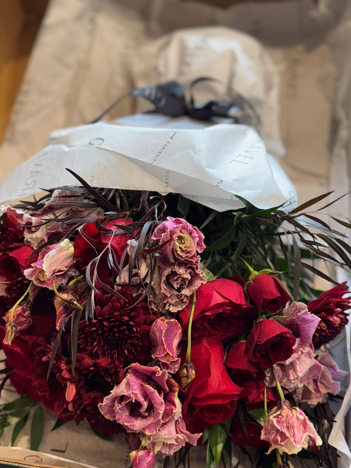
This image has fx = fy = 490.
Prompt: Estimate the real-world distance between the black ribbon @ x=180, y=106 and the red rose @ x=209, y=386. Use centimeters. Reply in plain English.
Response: The segment joining the black ribbon @ x=180, y=106 and the red rose @ x=209, y=386 has a length of 43.0 cm.

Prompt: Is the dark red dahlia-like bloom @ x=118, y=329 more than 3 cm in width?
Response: yes

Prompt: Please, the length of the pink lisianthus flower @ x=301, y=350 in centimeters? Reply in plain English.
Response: Along its longest axis, the pink lisianthus flower @ x=301, y=350 measures 6.5 cm.

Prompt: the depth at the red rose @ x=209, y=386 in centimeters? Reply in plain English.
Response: In this image, the depth of the red rose @ x=209, y=386 is roughly 35.4 cm.

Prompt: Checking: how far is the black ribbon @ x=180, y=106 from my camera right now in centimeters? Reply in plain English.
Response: Looking through the camera, the black ribbon @ x=180, y=106 is about 67.5 cm away.

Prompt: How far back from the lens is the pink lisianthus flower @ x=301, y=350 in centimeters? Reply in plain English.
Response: The distance between the lens and the pink lisianthus flower @ x=301, y=350 is 36.9 cm.

